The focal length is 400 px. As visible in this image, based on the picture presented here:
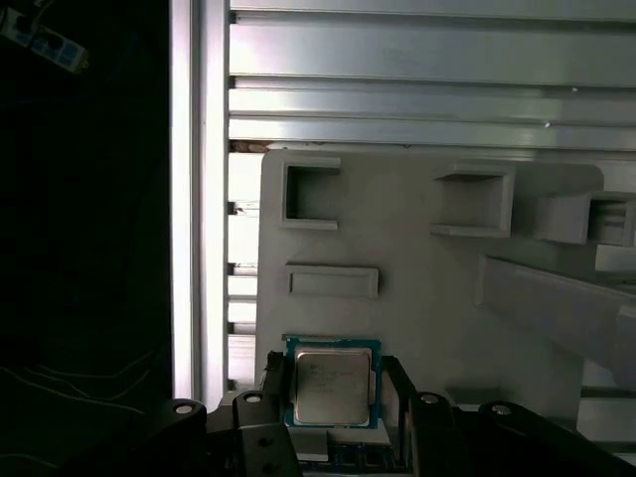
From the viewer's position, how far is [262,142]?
0.256 metres

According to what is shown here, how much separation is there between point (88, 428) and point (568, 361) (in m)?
1.322

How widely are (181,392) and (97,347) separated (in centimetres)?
104.3

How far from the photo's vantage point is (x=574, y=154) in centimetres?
25.3

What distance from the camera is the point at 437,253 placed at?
0.824ft

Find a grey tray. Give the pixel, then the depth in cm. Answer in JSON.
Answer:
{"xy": [416, 277], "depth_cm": 25.2}

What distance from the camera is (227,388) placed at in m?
0.270

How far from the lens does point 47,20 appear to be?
3.398ft

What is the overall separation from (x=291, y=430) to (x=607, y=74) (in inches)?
12.11

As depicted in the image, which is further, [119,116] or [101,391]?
[101,391]

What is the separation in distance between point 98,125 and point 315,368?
1.144m

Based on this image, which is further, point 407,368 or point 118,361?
point 118,361

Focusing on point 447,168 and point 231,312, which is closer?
point 447,168

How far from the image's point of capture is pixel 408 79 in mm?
249

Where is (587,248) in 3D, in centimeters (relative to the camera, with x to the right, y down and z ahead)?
(17.7, 0.2, 25.4)

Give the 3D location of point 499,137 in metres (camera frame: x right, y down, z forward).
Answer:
(0.118, -0.070, 0.252)

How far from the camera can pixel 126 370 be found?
1141 mm

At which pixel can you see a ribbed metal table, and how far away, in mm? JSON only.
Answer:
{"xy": [416, 79], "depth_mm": 248}

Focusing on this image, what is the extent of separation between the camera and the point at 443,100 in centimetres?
25.0
